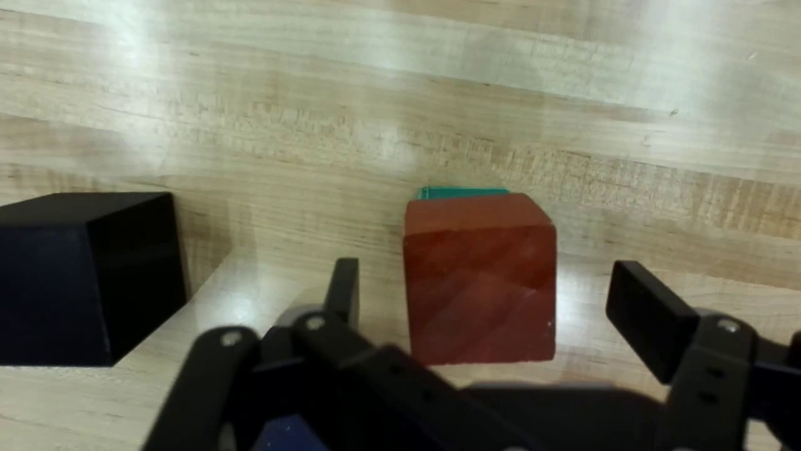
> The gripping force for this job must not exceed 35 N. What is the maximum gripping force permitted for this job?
35 N.
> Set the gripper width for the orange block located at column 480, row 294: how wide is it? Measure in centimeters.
4.7
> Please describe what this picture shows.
A black robotic gripper is positioned over a light wooden surface, with a reddish-brown block between its fingers, a bit of a teal object visible behind that block, and a black block to the left.
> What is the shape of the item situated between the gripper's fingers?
It is shaped like a cube.
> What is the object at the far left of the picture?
A black block.
